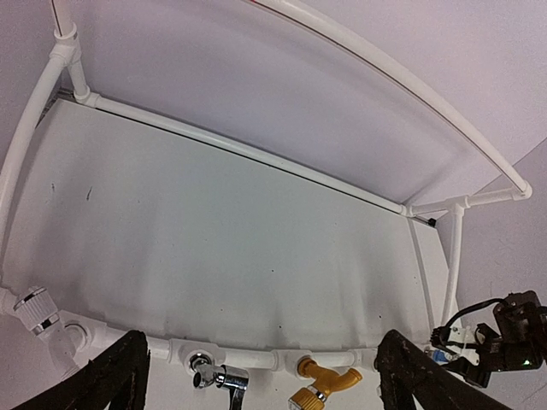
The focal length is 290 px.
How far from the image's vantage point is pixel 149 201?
44.9 cm

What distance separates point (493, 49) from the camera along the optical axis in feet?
1.319

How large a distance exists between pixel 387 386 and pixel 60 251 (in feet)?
1.363

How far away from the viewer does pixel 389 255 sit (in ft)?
2.168

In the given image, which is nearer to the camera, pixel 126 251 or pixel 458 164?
pixel 126 251

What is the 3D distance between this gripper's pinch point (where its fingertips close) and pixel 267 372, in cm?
35.1

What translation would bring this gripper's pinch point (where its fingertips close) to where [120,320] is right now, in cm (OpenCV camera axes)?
(-19.3, 10.8, 23.5)

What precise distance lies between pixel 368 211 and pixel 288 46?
1.486 feet

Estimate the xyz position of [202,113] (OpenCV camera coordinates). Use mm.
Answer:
(-130, -178, 571)

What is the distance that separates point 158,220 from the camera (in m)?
0.438

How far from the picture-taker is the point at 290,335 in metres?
0.432

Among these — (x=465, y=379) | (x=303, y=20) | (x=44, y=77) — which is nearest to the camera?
(x=303, y=20)

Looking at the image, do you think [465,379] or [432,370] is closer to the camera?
[432,370]

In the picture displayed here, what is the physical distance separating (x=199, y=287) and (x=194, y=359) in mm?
127

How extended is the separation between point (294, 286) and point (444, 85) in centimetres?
49.7

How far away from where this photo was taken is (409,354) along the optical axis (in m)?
0.073

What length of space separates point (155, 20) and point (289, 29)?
229 millimetres

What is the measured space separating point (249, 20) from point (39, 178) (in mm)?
426

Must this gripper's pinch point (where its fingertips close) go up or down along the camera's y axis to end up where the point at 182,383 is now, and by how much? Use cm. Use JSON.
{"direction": "down", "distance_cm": 19.0}

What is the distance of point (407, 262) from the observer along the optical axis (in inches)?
26.73

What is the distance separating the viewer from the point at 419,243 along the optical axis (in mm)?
759

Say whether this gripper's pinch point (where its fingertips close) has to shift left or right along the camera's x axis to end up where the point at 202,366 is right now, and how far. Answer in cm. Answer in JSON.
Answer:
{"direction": "left", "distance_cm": 7.0}

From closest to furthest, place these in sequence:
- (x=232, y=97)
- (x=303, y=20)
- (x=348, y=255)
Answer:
(x=303, y=20)
(x=232, y=97)
(x=348, y=255)

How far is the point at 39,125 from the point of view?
0.410 meters

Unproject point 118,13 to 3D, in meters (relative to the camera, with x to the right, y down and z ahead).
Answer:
(-0.254, -0.320, 0.385)

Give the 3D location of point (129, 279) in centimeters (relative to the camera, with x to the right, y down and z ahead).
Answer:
(-19.1, 11.2, 36.6)

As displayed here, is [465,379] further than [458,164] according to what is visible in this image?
No
